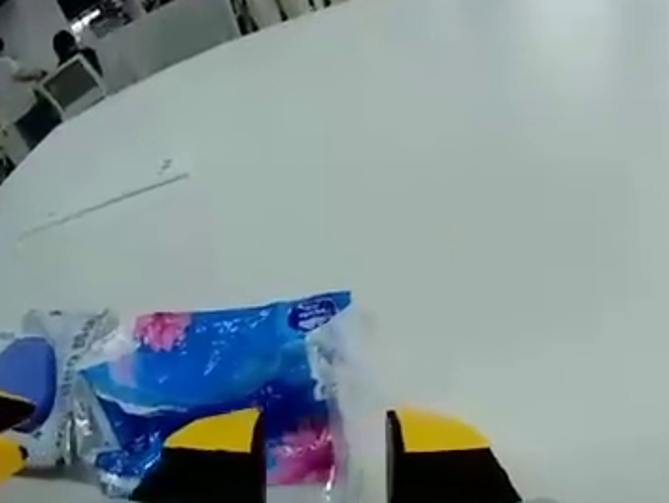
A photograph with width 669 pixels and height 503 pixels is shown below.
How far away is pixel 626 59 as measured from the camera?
286 millimetres

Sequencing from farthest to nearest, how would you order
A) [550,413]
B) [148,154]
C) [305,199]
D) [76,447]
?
[148,154] > [305,199] > [76,447] > [550,413]

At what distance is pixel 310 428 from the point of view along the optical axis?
0.487 ft

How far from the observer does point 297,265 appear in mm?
230

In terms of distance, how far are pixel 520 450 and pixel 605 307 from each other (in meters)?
0.076

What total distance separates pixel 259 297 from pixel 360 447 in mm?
105

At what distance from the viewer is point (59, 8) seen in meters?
3.685

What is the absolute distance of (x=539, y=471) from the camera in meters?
0.116

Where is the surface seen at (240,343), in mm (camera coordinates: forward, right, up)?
(189, -45, -45)

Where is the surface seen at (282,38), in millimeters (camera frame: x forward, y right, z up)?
(661, -93, 393)

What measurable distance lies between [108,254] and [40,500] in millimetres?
216

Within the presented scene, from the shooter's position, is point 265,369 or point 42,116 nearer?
point 265,369

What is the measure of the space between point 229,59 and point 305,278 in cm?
61.3

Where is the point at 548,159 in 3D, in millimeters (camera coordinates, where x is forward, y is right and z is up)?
(227, 139, 57)

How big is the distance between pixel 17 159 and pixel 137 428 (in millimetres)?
4705

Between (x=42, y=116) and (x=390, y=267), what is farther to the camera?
(x=42, y=116)

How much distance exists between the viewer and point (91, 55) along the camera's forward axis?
223.5 cm

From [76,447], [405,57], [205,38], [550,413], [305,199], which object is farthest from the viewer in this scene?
[205,38]

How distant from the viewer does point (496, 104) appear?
0.942 feet

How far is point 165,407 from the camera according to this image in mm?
154

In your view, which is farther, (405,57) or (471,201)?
(405,57)

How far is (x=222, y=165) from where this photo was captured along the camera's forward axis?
1.150ft

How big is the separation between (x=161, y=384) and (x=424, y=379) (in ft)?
0.399
